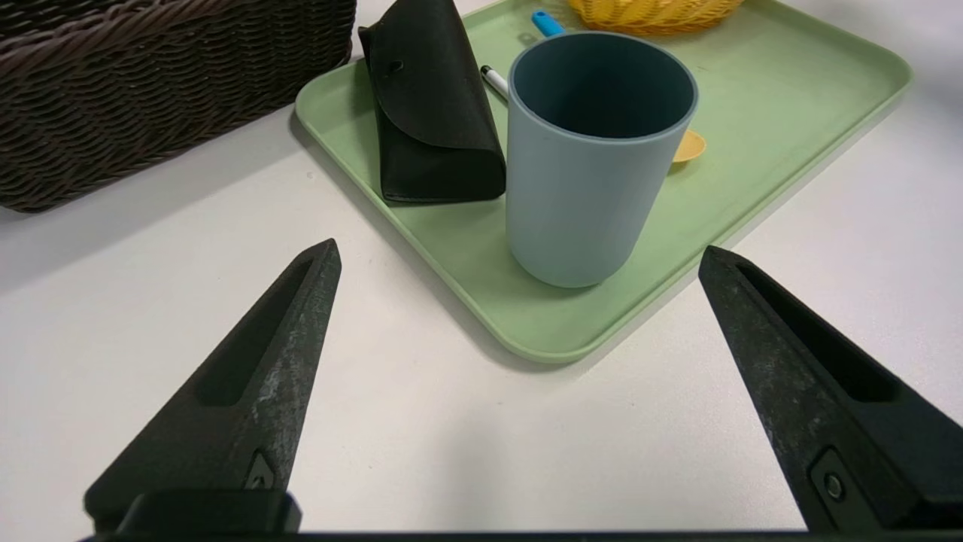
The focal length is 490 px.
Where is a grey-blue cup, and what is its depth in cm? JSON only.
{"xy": [603, 95], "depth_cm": 23.0}
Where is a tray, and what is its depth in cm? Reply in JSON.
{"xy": [797, 80], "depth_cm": 36.4}
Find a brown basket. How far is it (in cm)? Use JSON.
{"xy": [135, 76], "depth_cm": 25.5}
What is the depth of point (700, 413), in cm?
22.5
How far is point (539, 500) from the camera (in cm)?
20.4
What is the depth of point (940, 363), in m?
0.24
